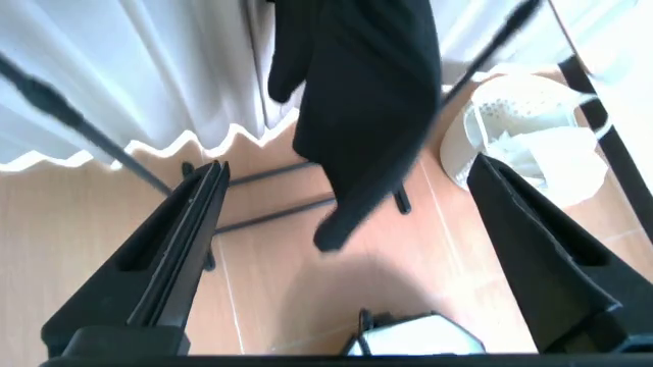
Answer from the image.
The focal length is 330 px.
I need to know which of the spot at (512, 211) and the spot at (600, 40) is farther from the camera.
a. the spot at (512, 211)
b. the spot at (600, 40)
b.

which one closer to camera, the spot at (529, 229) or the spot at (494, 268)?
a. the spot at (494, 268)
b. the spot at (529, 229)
b.

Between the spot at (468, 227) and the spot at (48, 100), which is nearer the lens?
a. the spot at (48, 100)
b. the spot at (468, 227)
a.

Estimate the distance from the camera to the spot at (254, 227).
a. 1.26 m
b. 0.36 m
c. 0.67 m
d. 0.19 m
a.

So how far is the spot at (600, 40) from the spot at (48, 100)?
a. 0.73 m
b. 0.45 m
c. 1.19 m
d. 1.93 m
d.

